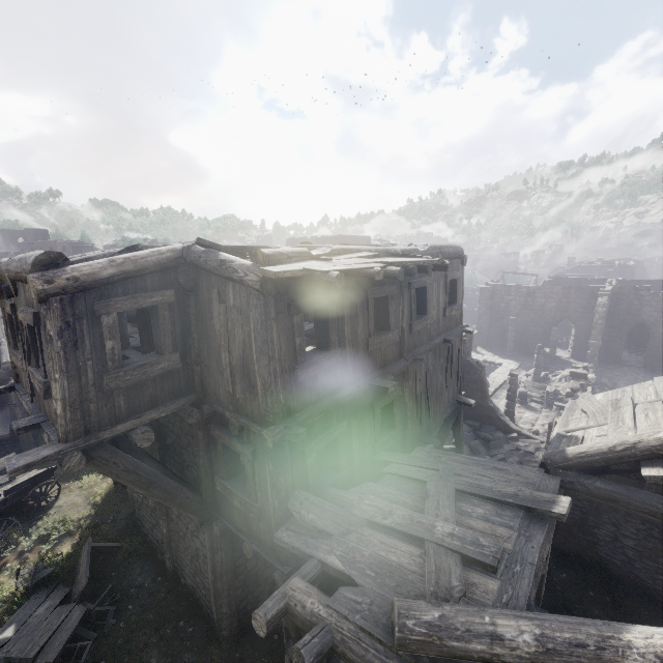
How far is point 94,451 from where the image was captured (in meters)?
5.59

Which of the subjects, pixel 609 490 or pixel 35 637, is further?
pixel 35 637

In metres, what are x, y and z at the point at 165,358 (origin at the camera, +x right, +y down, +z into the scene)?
(-3.18, 0.53, 6.34)

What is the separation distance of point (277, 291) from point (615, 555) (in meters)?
13.1

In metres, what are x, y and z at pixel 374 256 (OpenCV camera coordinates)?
(0.89, -1.55, 6.83)

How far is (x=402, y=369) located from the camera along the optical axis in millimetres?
8828

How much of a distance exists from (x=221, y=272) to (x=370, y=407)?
462cm

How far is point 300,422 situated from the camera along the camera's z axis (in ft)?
19.4

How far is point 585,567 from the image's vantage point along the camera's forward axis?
1065 centimetres

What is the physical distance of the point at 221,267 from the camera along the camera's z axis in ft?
19.1

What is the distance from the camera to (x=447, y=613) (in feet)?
11.1

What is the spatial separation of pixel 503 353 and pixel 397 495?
1269 inches

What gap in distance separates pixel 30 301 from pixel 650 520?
1585 centimetres

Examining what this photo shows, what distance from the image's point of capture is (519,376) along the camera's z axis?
90.6 feet

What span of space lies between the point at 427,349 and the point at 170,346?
6958 mm

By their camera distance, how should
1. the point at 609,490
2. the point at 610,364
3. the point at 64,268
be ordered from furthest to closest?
1. the point at 610,364
2. the point at 609,490
3. the point at 64,268

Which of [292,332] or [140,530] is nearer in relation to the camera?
[292,332]

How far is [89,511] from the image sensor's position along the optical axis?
11.4 meters

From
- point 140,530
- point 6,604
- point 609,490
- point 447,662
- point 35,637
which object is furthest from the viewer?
point 140,530

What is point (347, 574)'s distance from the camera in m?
4.62

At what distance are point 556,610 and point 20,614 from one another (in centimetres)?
1369

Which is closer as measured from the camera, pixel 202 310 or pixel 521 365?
pixel 202 310

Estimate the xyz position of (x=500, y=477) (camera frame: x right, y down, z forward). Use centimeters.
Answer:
(323, 278, 633)
